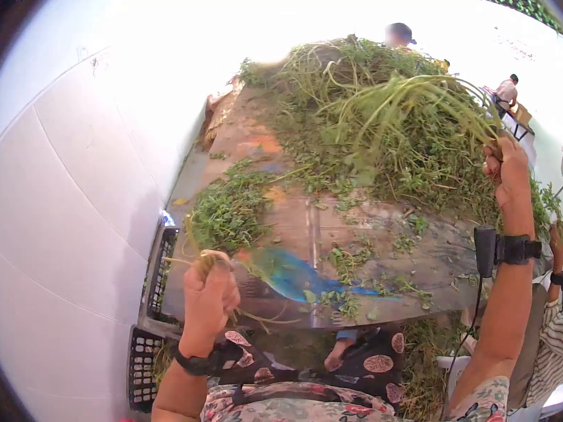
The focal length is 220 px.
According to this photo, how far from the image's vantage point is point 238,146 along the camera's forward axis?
19.47 inches

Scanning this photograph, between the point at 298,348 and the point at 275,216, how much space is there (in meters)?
0.77

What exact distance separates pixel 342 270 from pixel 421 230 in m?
0.19

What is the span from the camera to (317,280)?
30.6cm

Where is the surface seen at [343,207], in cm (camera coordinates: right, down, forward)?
(11.4, -0.7, 38.8)

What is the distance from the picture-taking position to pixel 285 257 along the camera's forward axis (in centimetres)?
32.8

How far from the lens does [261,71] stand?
2.203 feet

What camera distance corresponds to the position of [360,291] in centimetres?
29.3

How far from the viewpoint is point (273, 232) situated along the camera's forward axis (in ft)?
1.15

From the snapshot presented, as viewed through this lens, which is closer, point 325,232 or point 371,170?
point 325,232

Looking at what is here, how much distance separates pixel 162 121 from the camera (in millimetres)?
1251

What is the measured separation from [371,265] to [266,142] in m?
0.36

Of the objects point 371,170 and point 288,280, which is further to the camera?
point 371,170

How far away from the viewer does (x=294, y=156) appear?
0.46m

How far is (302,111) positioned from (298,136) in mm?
105

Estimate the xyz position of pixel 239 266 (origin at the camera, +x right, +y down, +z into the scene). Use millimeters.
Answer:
(-66, 84, 322)

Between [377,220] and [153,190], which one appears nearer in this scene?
[377,220]

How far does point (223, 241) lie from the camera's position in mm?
333

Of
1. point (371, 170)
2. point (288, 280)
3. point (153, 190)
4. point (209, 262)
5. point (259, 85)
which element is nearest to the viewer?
point (209, 262)

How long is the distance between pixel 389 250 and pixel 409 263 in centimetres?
4.6

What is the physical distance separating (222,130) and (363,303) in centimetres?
52.3

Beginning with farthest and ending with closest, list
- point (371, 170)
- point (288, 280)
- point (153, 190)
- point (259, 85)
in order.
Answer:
point (153, 190) → point (259, 85) → point (371, 170) → point (288, 280)

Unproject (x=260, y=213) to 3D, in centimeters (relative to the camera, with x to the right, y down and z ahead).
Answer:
(-3.5, 0.4, 36.7)
